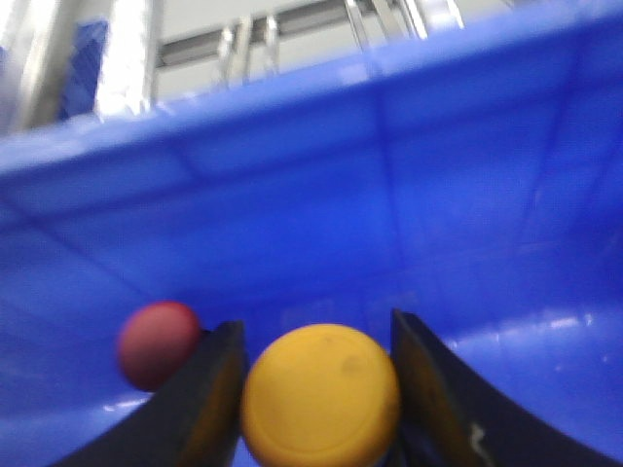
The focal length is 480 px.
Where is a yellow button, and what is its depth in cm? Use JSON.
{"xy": [321, 394], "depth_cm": 9.2}
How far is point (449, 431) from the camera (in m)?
0.075
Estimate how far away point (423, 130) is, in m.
0.176
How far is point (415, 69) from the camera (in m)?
0.149
